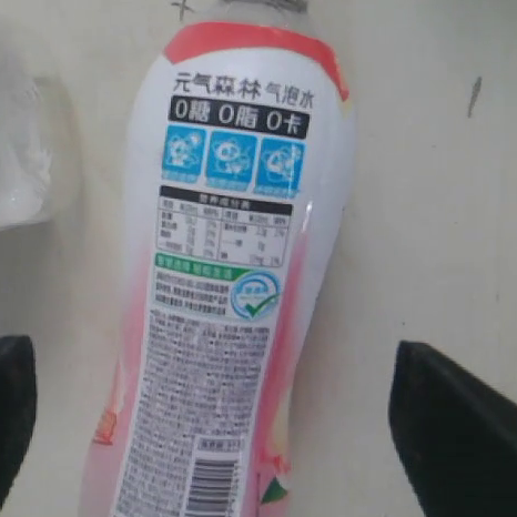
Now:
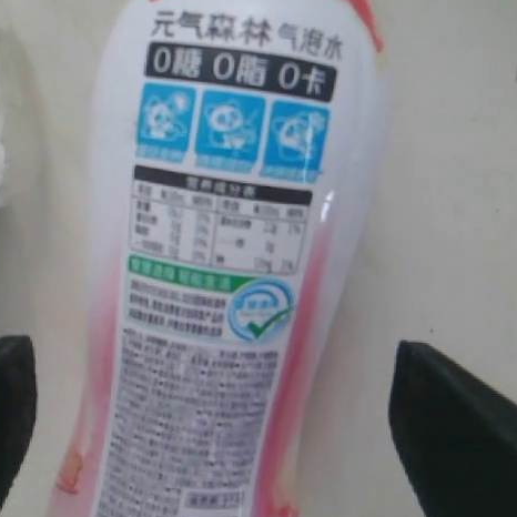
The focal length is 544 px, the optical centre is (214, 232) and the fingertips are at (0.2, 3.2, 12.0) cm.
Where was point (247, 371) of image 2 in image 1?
[246, 342]
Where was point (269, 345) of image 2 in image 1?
[262, 322]
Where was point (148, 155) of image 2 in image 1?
[170, 178]
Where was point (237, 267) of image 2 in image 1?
[237, 262]
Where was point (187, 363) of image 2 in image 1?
[200, 336]
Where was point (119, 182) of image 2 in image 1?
[148, 197]
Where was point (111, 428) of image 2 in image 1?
[140, 389]
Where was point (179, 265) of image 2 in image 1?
[193, 260]
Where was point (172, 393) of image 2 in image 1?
[188, 359]
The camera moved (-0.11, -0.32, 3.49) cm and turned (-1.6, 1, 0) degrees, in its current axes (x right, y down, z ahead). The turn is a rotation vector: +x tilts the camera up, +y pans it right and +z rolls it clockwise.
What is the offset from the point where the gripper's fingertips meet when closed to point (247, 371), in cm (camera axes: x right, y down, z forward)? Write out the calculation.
Match in image 1: (246, 342)
Lens distortion: small
Corrected for the turn = (246, 342) rotated by (1.6, -1, 0) degrees = (236, 326)
Parallax in y = 326 - 371 = -45 px
Pixels from centre = 326 - 232 = 94 px
Depth = (focal length * move down - pixels from centre * move ahead) / parallax = (544 * (-0.32) - 94 * 3.49) / (-45) = (-174.08 - 328.06) / (-45) = -502.14 / (-45) = 11.2 cm
Right of the camera = (x - centre x) * depth / focal length = (247 - 214) * 11.2 / 544 = 0.7 cm
Down from the camera = (y - centre y) * depth / focal length = (371 - 232) * 11.2 / 544 = 2.9 cm
From the fingertips = (right, down, depth) - fingertips = (0.7, 2.9, 11.2) - (0.2, 3.2, 12.0) = (0.5, -0.3, -0.8) cm
Between the fingers? yes
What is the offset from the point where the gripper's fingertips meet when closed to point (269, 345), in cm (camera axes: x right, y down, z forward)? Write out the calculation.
Match in image 1: (262, 322)
Lens distortion: small
Corrected for the turn = (262, 322) rotated by (1.6, -1, 0) degrees = (252, 306)
Parallax in y = 306 - 345 = -39 px
Pixels from centre = 306 - 232 = 74 px
Depth = (focal length * move down - pixels from centre * move ahead) / parallax = (544 * (-0.32) - 74 * 3.49) / (-39) = (-174.08 - 258.26) / (-39) = -432.34 / (-39) = 11.1 cm
Right of the camera = (x - centre x) * depth / focal length = (269 - 214) * 11.1 / 544 = 1.1 cm
Down from the camera = (y - centre y) * depth / focal length = (345 - 232) * 11.1 / 544 = 2.3 cm
From the fingertips = (right, down, depth) - fingertips = (1.1, 2.3, 11.1) - (0.2, 3.2, 12.0) = (0.9, -0.9, -0.9) cm
Between the fingers? maybe
